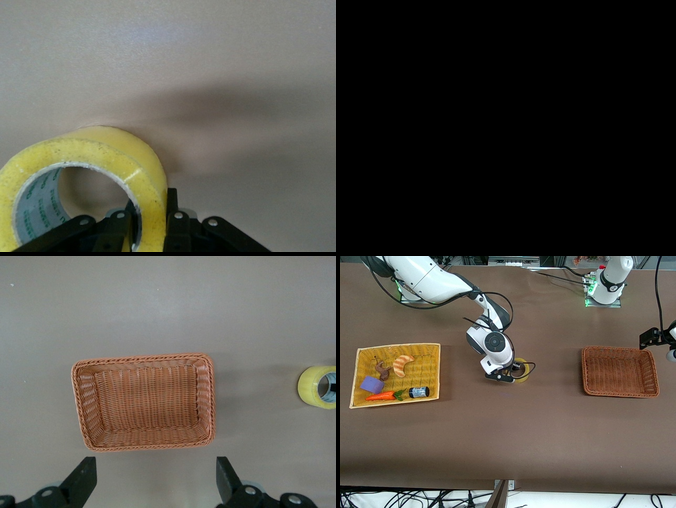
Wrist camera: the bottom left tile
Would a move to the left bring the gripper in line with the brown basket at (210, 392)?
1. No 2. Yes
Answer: 1. No
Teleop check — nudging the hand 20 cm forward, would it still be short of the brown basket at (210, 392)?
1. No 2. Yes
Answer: 2. Yes
